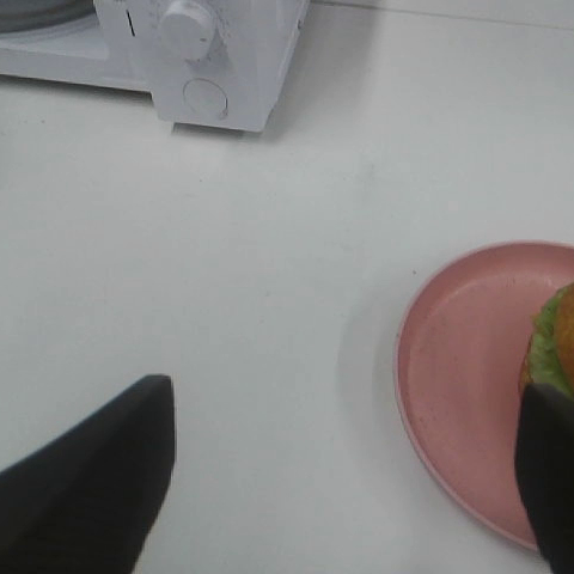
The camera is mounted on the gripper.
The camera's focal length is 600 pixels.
In the photo, the pink plate at 466,383 is found to the right of the gripper.
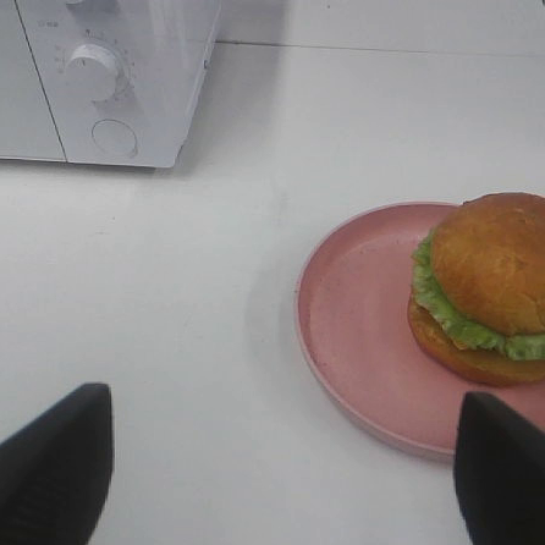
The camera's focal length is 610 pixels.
In the photo, the burger at 510,282 is found to the right of the gripper.
